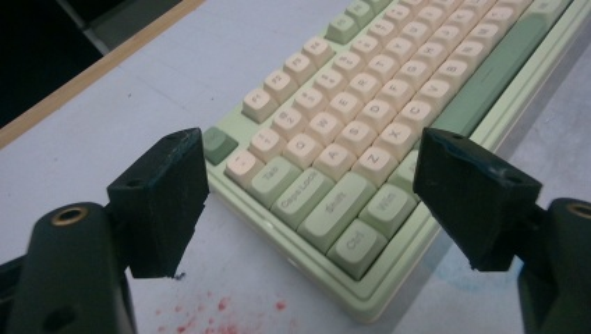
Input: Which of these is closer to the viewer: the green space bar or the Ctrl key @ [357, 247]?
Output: The Ctrl key
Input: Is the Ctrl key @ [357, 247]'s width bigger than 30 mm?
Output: No
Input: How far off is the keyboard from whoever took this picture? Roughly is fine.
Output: 182 mm
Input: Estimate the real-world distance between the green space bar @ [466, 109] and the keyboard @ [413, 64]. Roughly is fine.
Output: 44 mm
